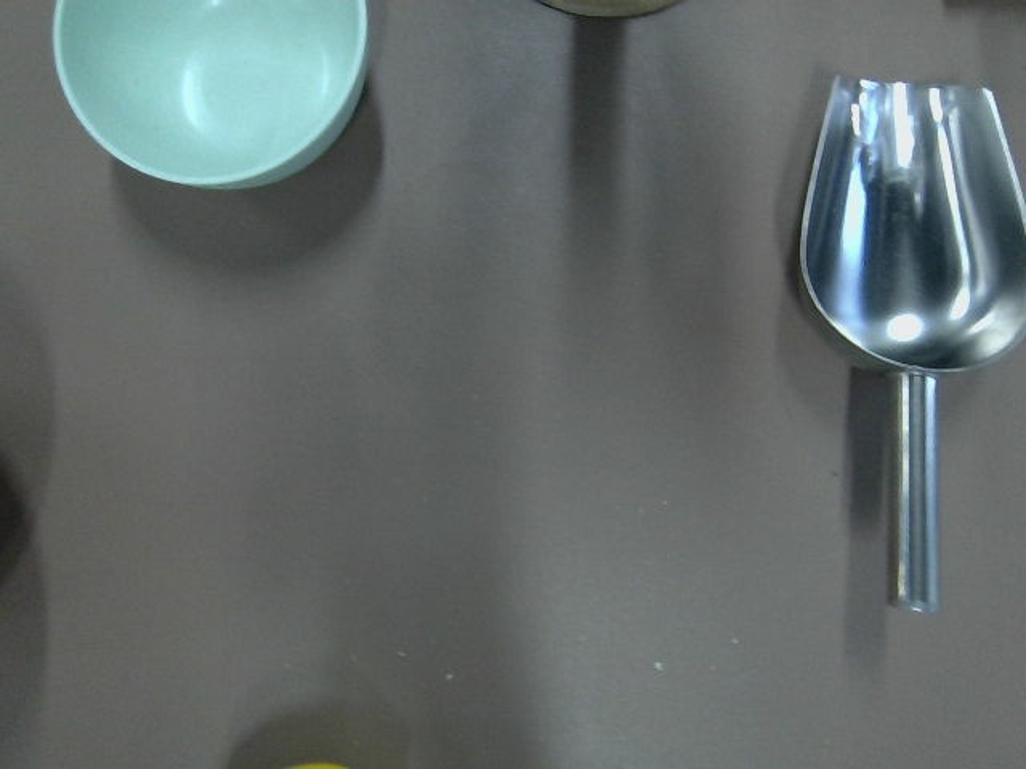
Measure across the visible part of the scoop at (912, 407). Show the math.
Physical size: about 23.2 cm
Edges: (912, 84), (912, 609)
Apparent size = 609 - 84 = 525 px
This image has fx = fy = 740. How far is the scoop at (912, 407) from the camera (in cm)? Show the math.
Depth = focal length * physical size / apparent size = 740 * 23.2 / 525 = 32.7 cm
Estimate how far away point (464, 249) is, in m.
0.358
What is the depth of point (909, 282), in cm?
32.1
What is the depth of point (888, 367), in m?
0.306
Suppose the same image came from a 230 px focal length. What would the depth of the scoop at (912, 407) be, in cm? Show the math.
Depth = focal length * physical size / apparent size = 230 * 23.2 / 525 = 10.2 cm
